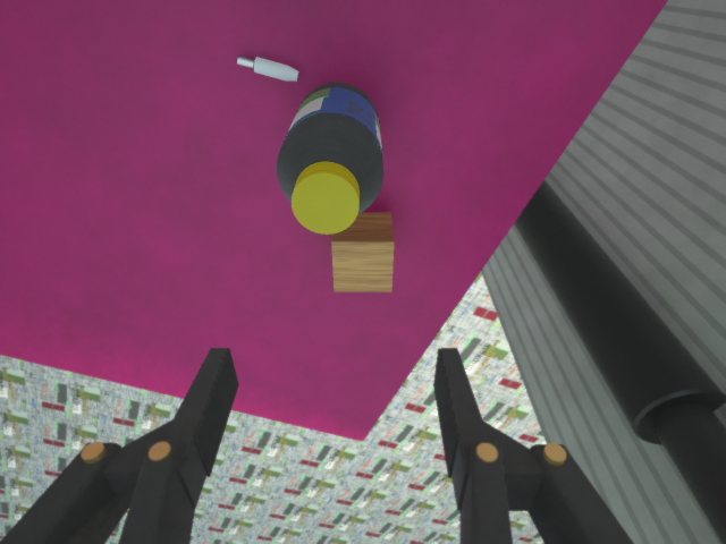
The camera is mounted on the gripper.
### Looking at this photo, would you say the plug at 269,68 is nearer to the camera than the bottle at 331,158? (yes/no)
no

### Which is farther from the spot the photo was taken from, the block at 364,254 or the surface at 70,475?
block at 364,254

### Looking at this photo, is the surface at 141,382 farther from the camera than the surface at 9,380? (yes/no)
no

